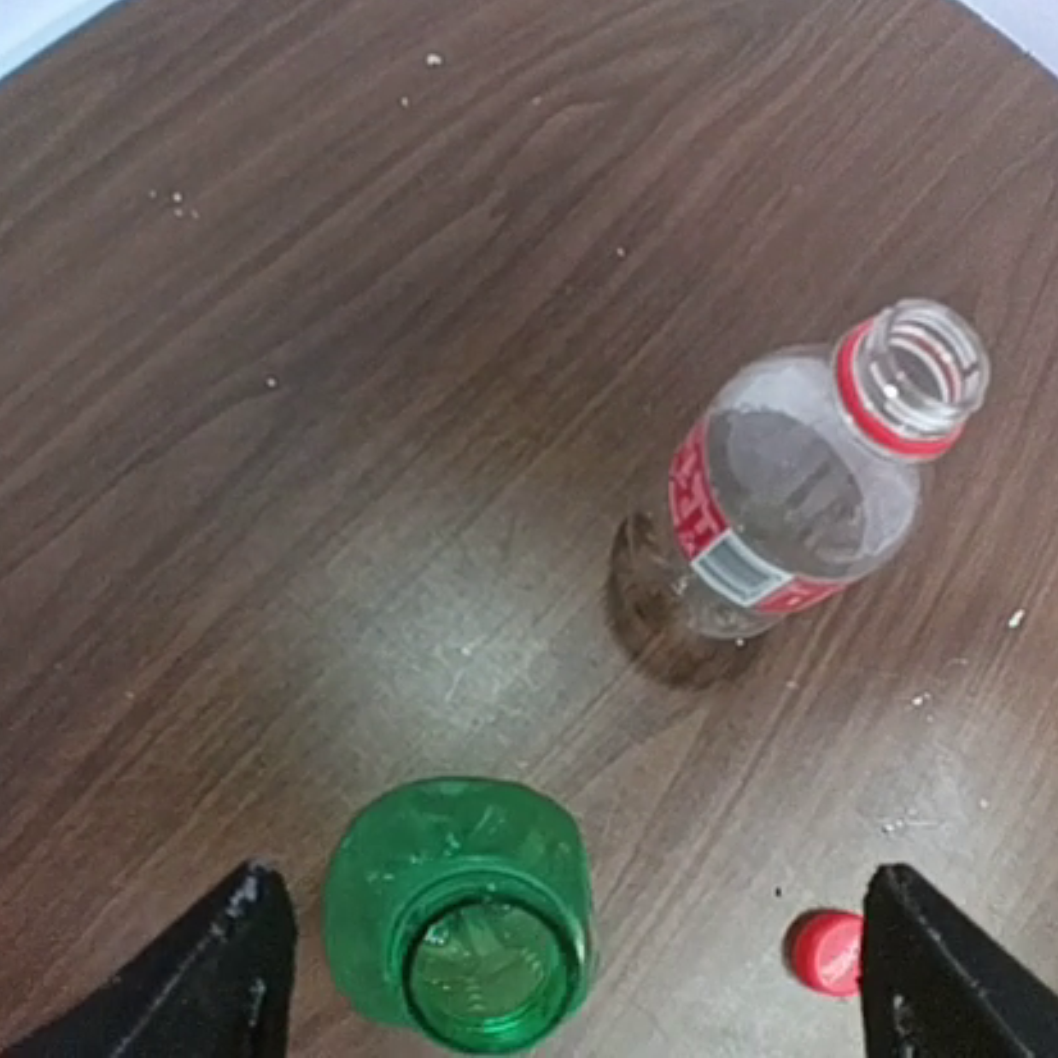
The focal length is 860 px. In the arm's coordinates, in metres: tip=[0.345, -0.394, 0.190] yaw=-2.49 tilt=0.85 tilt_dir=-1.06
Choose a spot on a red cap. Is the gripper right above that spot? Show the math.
Red cap: pixel (828, 944)
Spot straight below the gripper: (547, 898)
Gap right in the image ~ 0.113 m
Gap up in the image ~ -0.032 m
Image right, in the arm's axes = (cos(yaw), sin(yaw)) = (cos(-2.49), sin(-2.49)) = (-0.795, -0.606)
Image up, in the arm's axes = (-sin(yaw), cos(yaw)) = (0.606, -0.795)
Move = gap right * image right + gap up * image up = 0.113 * (-0.795, -0.606) + (-0.032) * (0.606, -0.795) = (-0.109, -0.043) m
Target = tip + move = (0.345, -0.394) + (-0.109, -0.043) = (0.236, -0.437) m
Distance to move = sqrt((-0.109)**2 + (-0.043)**2) = 0.117 m
Lined up (within 0.02 m)? 0.117 >= 0.02, so no
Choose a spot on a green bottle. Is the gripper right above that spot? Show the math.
Green bottle: pixel (457, 890)
Spot straight below the gripper: (547, 898)
Gap right in the image ~ -0.013 m
Gap up in the image ~ 0.001 m
Image right, in the arm's axes = (cos(yaw), sin(yaw)) = (cos(-2.49), sin(-2.49)) = (-0.795, -0.606)
Image up, in the arm's axes = (-sin(yaw), cos(yaw)) = (0.606, -0.795)
Move = gap right * image right + gap up * image up = -0.013 * (-0.795, -0.606) + 0.001 * (0.606, -0.795) = (0.011, 0.007) m
Target = tip + move = (0.345, -0.394) + (0.011, 0.007) = (0.356, -0.387) m
Distance to move = sqrt(0.011**2 + 0.007**2) = 0.013 m
Lined up (within 0.02 m)? 0.013 < 0.02, so yes
